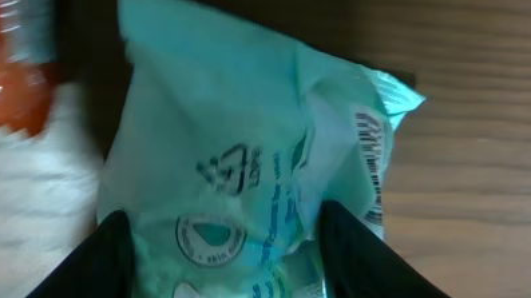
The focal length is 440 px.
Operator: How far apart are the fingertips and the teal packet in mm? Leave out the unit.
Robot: 32
